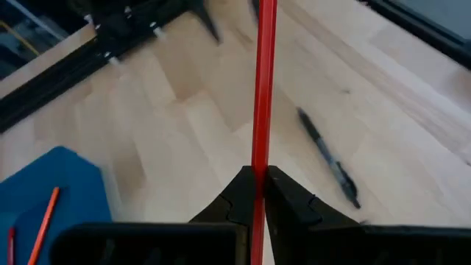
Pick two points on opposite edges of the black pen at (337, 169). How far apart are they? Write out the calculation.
Physical size ≈ 13.7 cm
Edges: (301, 109), (360, 207)
Size in the image = √((360 - 301)² + (207 - 109)²) = 114 px
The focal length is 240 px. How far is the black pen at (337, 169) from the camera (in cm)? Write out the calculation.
Depth = focal length × physical size / size in the image = 240 × 13.7 / 114 = 28.8 cm
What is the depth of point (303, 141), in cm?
30.3
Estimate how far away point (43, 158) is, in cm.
32.7
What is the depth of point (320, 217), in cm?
6.1
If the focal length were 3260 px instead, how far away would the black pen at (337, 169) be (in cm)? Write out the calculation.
Depth = focal length × physical size / size in the image = 3260 × 13.7 / 114 = 391.8 cm
